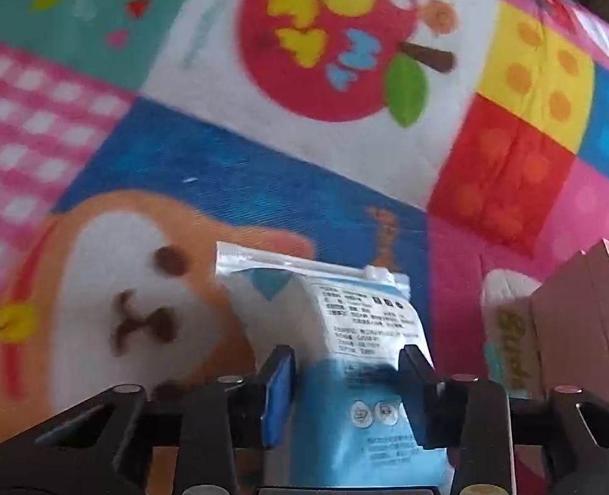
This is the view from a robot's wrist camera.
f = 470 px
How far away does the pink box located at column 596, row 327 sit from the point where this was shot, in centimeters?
Close to 21.9 cm.

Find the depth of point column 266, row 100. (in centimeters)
Maybe 27.9 cm.

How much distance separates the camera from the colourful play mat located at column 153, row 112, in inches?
It's about 10.3 in away.

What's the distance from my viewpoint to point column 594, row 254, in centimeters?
It's roughly 24.2 cm from the lens.

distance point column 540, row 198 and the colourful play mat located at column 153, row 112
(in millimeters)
It comes to 272 mm.

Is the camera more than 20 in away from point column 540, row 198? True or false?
false

